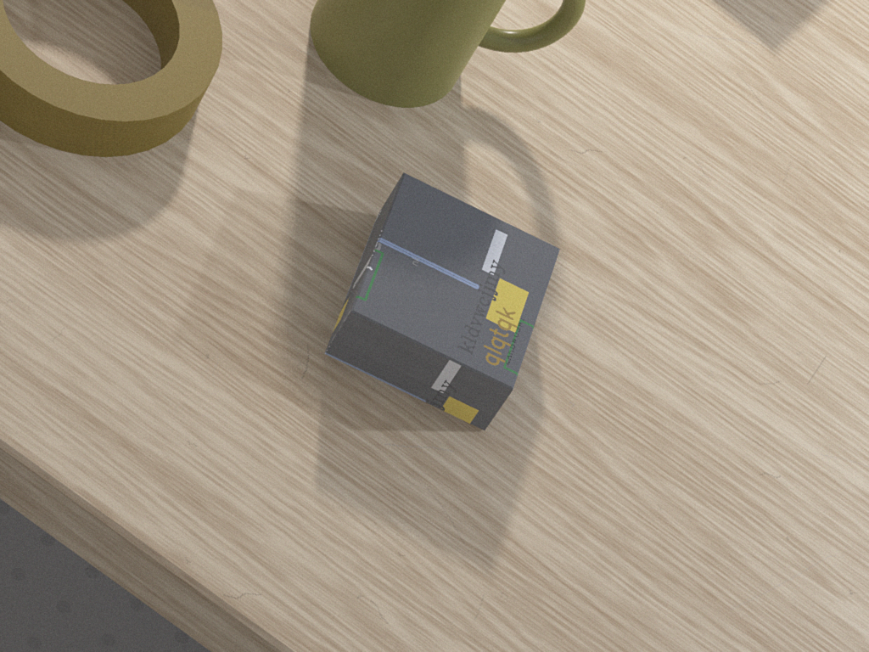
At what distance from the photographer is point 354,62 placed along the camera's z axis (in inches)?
65.05

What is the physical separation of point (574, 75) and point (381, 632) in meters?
0.324

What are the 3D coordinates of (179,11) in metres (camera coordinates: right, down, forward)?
(-0.105, -0.130, 1.617)

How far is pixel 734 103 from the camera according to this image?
1.747m

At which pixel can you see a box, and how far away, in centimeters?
(443, 302), 157.0 centimeters

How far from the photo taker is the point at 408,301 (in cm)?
156.3

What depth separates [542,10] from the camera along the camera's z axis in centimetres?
173.5

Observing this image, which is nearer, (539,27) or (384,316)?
(384,316)

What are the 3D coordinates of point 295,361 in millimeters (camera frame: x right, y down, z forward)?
(-55, 14, 1564)

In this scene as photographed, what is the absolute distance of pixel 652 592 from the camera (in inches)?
61.59

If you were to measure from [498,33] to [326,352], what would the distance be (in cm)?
18.9

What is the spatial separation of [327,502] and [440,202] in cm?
14.6

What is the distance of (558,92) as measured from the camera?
1.709 m

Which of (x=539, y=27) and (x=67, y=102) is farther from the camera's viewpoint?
(x=539, y=27)

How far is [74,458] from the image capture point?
1.495 metres

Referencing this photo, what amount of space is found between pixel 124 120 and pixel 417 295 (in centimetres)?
13.7

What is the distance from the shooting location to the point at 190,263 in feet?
5.160
